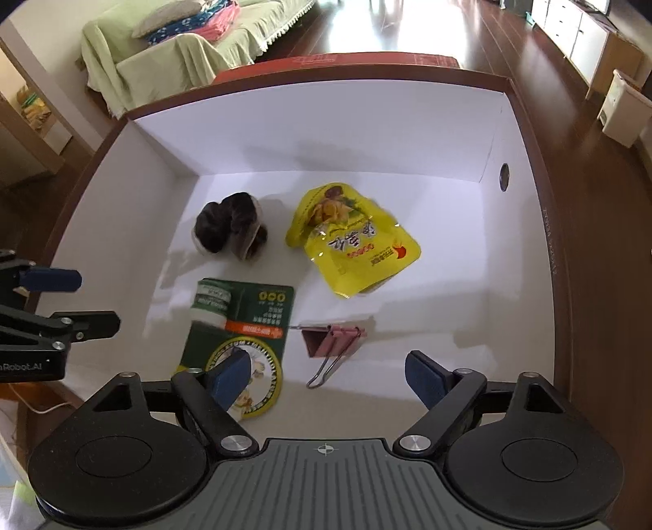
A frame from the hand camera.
depth of the spot at pixel 432,90	6.6 in
camera range gap the spot at pixel 88,283 over the spot at pixel 134,427	6.7 in
Euclidean the spot at pixel 88,283–the spot at pixel 202,81	49.4 in
camera depth of the spot at pixel 202,81	41.5 in
distance from camera to the spot at pixel 95,236	8.9 in
closer one (the spot at pixel 347,23, the spot at pixel 365,130)	the spot at pixel 365,130
